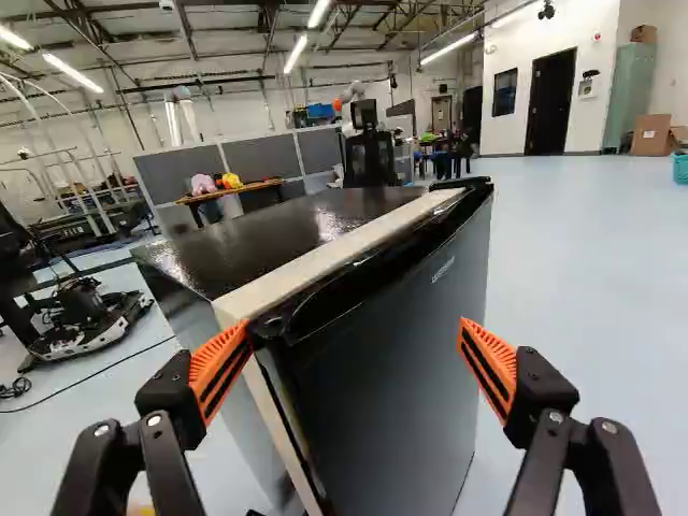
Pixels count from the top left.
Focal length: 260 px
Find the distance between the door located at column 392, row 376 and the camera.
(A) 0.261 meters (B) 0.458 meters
(A)
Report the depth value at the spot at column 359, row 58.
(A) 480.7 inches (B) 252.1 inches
(B)
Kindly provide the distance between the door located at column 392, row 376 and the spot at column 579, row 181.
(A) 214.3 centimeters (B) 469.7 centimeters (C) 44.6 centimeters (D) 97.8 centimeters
(B)
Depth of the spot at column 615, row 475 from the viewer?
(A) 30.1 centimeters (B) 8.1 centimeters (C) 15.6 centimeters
(B)
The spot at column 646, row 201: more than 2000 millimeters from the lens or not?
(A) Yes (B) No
(A)
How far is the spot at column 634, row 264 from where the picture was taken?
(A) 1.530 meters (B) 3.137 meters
(A)
